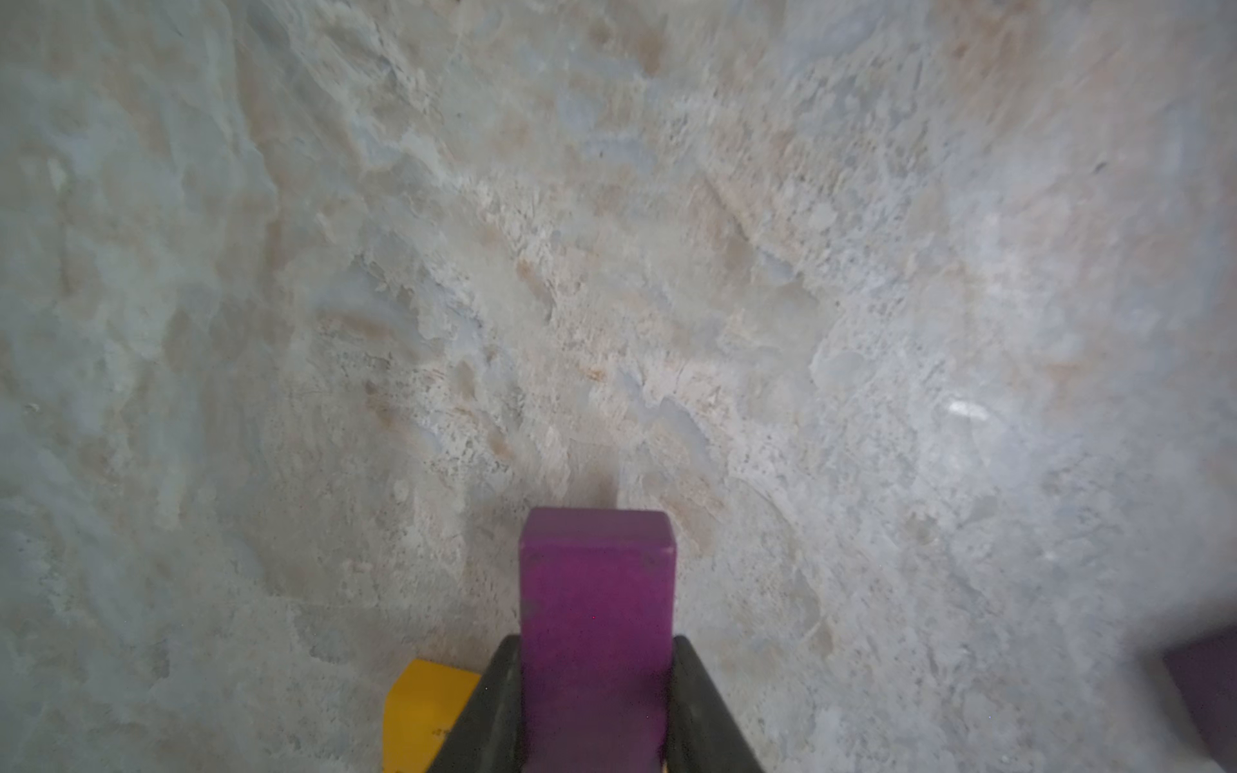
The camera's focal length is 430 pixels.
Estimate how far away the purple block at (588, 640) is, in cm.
7.7
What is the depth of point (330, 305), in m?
0.109
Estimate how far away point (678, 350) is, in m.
0.100
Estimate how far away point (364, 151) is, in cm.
10.2
